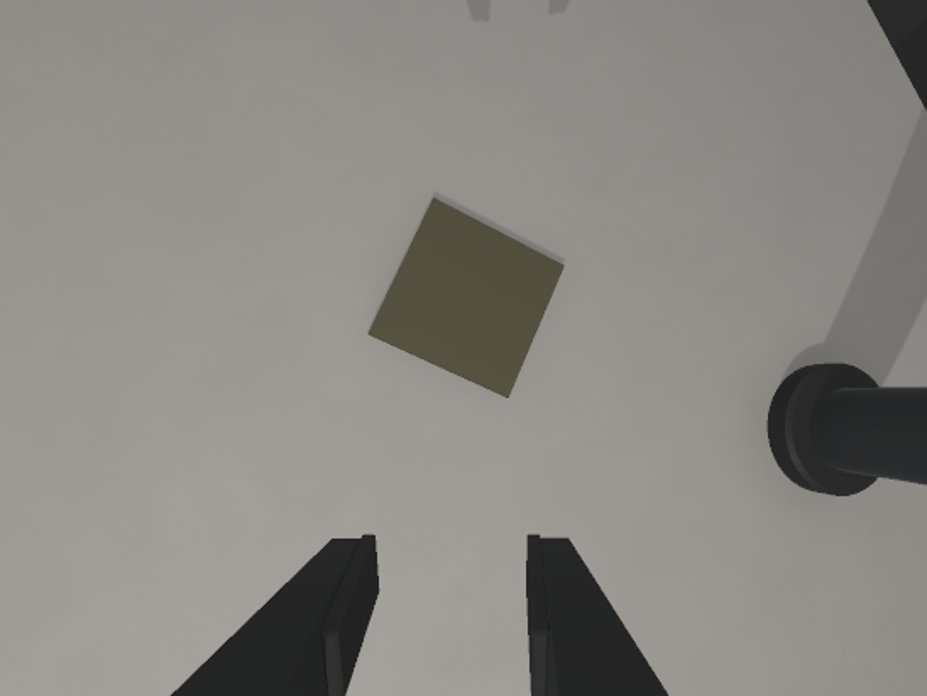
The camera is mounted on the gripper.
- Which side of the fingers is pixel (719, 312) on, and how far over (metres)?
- right: 0.154 metres
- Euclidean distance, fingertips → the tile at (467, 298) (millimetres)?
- 250 millimetres
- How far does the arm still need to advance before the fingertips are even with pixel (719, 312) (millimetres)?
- 295 millimetres
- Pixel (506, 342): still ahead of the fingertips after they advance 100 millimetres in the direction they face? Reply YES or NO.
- YES
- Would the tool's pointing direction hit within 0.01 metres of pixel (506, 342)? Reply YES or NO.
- NO
